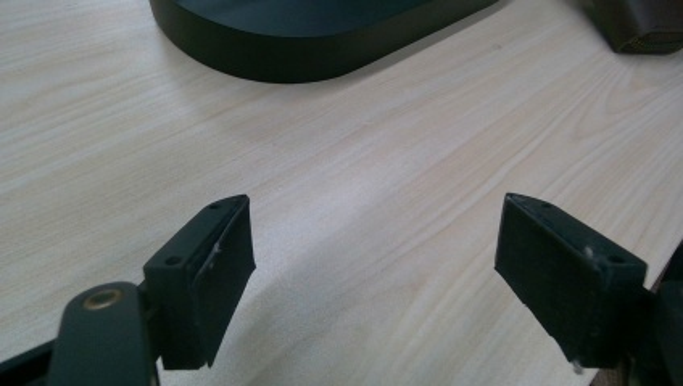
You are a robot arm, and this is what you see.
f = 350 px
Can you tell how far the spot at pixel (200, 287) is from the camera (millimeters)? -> 67 millimeters
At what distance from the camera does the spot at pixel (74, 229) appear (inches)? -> 5.3 inches
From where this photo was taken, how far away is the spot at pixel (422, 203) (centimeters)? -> 16.5 centimeters
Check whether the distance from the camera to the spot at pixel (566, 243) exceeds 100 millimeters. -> No
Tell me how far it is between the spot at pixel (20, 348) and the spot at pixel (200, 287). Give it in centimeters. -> 9.6 centimeters
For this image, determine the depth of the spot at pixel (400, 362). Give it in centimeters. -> 12.8 centimeters
